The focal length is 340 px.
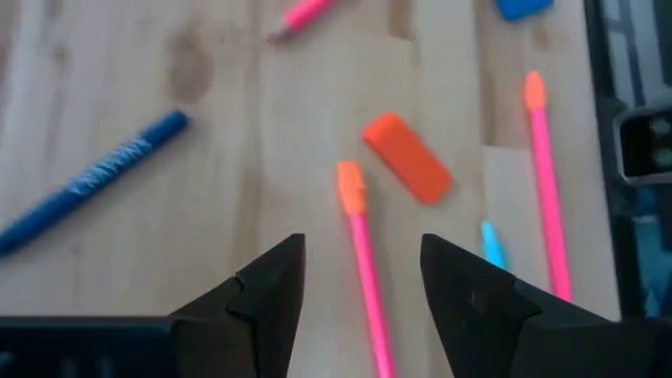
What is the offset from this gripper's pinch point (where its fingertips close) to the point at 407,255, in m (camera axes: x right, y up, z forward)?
(0.025, -0.013, 0.061)

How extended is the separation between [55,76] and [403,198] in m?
0.161

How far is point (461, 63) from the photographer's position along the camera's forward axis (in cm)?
20.0

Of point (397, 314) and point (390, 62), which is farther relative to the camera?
point (390, 62)

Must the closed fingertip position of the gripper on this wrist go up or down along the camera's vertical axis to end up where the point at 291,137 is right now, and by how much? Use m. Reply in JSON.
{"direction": "up", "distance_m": 0.045}

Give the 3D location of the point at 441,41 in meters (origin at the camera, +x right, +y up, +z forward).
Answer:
(0.061, 0.088, 0.198)

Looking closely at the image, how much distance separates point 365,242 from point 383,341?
4.6cm

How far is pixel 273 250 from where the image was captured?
0.299 ft

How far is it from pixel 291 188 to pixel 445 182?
0.080 meters

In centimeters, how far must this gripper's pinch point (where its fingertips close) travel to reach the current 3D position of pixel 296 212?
5.7

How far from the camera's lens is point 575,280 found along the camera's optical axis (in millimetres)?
201

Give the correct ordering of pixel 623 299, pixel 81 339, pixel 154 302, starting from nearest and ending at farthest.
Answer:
1. pixel 81 339
2. pixel 154 302
3. pixel 623 299

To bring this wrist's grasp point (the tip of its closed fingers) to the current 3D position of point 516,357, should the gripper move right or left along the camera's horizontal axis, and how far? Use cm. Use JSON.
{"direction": "right", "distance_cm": 2.2}

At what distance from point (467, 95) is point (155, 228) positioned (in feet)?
0.580

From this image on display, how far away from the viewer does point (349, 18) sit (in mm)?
182

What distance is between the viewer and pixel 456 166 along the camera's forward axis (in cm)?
18.8

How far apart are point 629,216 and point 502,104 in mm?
112

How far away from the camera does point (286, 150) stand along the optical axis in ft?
0.526

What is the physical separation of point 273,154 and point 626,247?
227 mm

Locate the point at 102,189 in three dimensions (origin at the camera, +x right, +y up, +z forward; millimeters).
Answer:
(-94, 1, 134)

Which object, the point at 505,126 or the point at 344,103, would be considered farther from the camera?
the point at 505,126

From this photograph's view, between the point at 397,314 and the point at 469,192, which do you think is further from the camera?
the point at 469,192

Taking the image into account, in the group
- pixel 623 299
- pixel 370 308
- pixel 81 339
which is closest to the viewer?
pixel 81 339

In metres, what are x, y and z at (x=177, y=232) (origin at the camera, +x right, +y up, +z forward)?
(-0.067, -0.017, 0.141)

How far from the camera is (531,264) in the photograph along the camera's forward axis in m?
0.193

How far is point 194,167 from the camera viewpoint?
0.147 metres

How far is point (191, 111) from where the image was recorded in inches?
5.91
